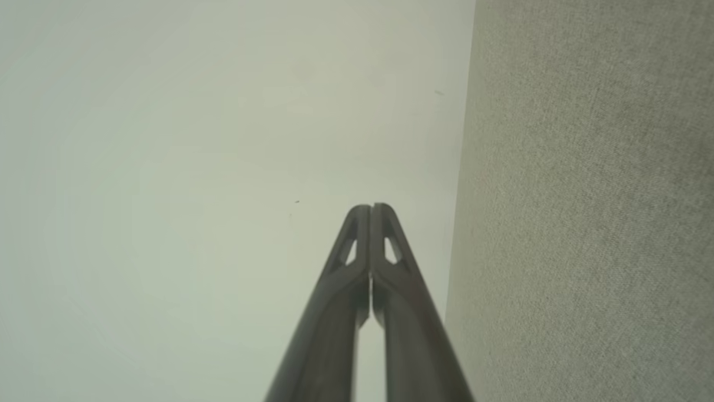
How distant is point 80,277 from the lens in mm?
557

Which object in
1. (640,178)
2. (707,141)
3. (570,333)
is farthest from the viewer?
(570,333)

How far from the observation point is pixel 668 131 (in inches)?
5.85

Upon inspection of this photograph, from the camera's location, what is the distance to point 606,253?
0.189 meters

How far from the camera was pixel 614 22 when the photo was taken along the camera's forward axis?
0.178 metres

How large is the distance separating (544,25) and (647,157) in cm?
12.9

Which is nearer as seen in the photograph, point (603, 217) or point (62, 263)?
point (603, 217)

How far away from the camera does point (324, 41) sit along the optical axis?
457mm

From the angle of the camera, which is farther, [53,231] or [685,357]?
[53,231]

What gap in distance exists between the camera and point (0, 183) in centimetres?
51.3

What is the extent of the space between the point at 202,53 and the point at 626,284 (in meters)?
0.465

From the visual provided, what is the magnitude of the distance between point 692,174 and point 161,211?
0.549m

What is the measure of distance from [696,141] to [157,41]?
50.4cm

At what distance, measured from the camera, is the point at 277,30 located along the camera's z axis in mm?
447

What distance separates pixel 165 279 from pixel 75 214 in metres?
0.142

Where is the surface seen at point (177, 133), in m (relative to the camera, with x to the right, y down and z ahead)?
(-0.221, -0.084, 0.483)

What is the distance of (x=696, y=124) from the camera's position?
135 millimetres

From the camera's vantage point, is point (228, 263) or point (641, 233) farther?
point (228, 263)

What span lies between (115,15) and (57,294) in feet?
1.323

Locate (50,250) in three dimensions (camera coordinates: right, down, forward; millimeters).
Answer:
(-425, 69, 543)

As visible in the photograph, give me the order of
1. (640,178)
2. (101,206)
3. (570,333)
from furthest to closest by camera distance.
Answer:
(101,206), (570,333), (640,178)

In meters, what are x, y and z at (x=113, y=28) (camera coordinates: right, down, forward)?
(-0.277, -0.196, 0.445)

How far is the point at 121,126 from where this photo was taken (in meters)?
0.482
